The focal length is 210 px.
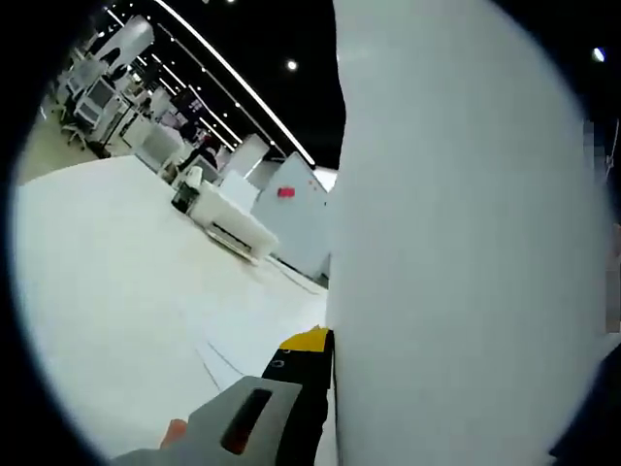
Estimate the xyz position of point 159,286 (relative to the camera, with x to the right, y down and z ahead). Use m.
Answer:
(-0.266, 0.083, 0.232)

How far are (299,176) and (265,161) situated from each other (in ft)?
14.243

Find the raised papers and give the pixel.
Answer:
[455, 243]

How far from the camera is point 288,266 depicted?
59.96 inches

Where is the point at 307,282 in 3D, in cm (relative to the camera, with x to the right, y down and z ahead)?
(-14.4, 33.3, 136.8)

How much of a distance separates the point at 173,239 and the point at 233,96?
16.922 ft

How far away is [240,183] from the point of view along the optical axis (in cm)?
100.0

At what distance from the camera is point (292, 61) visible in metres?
2.272

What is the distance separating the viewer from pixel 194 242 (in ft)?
1.678

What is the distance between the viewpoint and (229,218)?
2.450 ft

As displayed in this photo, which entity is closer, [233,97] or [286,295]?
[286,295]

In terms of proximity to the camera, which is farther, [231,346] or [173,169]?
[173,169]

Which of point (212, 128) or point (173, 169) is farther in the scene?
point (212, 128)

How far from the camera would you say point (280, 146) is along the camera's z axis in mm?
4874

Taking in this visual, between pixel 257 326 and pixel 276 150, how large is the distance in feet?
17.446

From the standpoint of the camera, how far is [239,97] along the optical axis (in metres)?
3.870

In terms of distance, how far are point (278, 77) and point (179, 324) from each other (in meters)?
3.872

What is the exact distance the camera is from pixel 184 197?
626 mm
